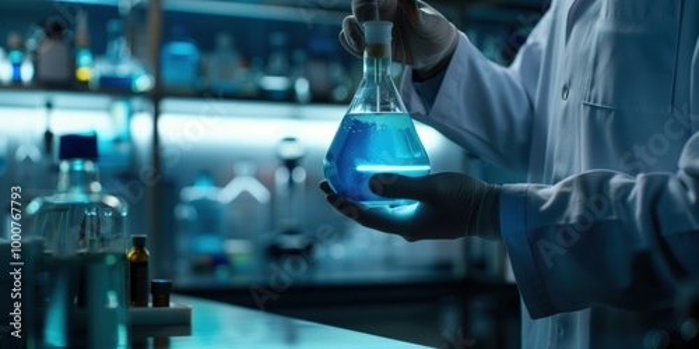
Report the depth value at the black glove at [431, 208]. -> 1.377 m
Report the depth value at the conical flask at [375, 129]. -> 1.375 m
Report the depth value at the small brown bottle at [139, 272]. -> 1.634 m
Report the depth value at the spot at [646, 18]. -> 1.505 m
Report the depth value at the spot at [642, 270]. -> 1.343 m
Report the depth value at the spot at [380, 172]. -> 1.356 m
